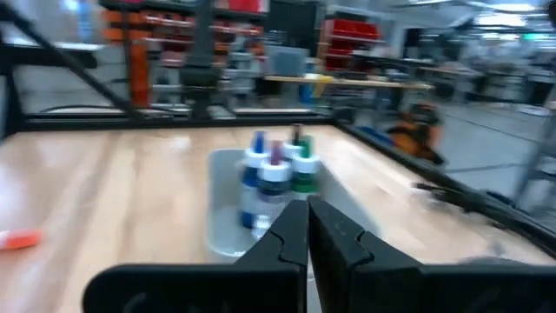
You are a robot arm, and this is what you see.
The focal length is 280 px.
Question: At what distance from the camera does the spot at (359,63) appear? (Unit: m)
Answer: About 3.84 m

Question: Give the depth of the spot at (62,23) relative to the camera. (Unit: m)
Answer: About 3.71 m

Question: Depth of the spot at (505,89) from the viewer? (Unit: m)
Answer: About 4.61 m

